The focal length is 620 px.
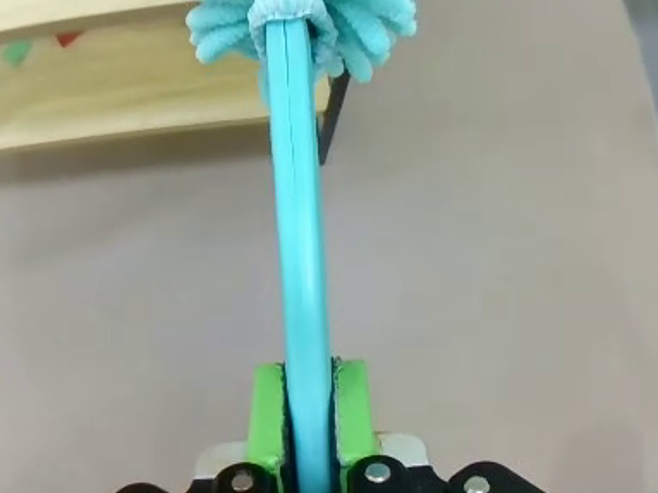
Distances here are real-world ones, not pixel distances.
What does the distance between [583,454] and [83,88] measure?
23.15 inches

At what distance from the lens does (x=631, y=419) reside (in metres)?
0.606

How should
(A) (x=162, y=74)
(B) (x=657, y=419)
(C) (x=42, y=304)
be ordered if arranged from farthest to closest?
(B) (x=657, y=419) > (C) (x=42, y=304) > (A) (x=162, y=74)

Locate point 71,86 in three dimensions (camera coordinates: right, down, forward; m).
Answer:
(-0.193, -0.120, 0.431)

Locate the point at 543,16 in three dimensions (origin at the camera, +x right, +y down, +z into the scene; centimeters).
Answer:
(25.0, -25.8, 65.2)

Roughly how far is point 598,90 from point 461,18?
0.578ft

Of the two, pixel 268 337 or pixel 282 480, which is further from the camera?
pixel 268 337

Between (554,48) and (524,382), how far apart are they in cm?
36.2

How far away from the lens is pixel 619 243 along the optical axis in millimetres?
627

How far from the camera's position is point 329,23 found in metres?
0.129

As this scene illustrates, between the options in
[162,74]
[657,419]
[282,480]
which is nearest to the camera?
[282,480]

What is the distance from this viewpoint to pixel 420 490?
10.6 centimetres

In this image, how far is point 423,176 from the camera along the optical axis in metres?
0.616

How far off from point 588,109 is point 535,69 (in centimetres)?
7.4

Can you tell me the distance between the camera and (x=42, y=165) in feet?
1.910

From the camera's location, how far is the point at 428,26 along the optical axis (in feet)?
2.092

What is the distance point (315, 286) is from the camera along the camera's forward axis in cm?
12.9

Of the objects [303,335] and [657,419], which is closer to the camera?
[303,335]

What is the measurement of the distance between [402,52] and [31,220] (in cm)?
41.9

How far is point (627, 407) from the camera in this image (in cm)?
60.7

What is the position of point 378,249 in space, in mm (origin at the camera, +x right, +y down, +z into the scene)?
(48, 4, 602)

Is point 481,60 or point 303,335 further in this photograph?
point 481,60

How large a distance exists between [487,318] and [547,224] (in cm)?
11.8
